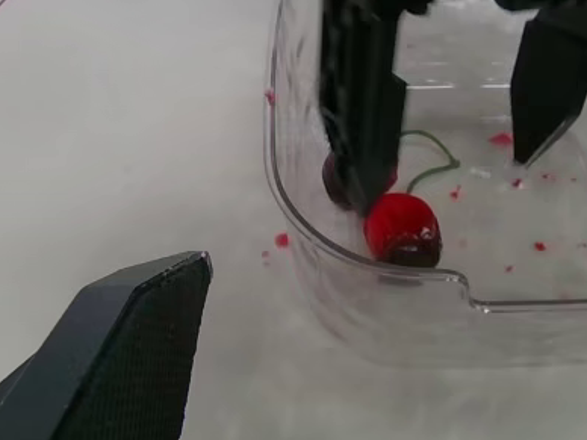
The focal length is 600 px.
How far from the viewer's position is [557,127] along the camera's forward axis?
0.672ft

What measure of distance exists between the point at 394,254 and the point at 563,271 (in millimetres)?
68

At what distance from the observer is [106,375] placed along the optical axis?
0.215 ft

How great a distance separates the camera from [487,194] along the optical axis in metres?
0.246

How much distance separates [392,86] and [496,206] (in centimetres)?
9.7

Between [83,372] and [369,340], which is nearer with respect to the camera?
[83,372]

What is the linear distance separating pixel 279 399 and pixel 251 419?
0.011 m

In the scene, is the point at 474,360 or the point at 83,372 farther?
the point at 474,360

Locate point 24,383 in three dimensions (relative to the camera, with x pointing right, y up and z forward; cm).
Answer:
(-2.7, -1.7, 6.3)

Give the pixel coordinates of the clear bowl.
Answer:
(527,306)

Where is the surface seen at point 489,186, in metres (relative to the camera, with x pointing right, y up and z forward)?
(0.084, 0.014, 0.249)

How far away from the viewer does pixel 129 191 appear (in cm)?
26.0

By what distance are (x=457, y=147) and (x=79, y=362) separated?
225mm

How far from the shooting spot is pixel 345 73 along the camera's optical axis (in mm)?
168

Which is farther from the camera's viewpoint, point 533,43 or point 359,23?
point 533,43

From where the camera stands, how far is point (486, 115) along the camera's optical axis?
272 mm

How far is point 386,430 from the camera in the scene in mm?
194

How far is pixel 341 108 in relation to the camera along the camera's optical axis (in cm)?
18.1
